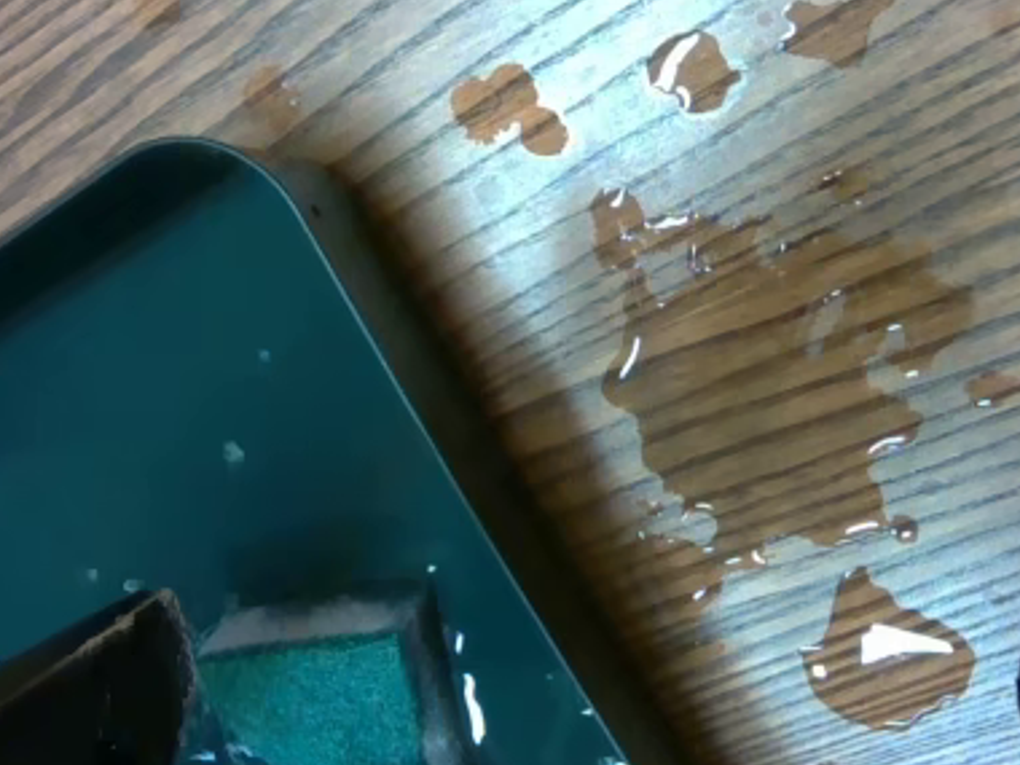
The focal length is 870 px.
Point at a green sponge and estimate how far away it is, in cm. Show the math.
Pixel: (312, 699)
Opposite edges: (230, 725), (461, 691)
Size in the image = √((461 − 230)² + (725 − 691)²) = 233 px
Physical size ≈ 5.5 cm
Depth = focal length × physical size ÷ size in the image = 870 × 5.5 ÷ 233 = 20.5 cm
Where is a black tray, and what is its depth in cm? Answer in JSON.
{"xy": [103, 430], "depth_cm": 22.3}
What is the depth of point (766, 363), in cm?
19.7
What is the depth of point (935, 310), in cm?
18.9
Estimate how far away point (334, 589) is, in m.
0.223
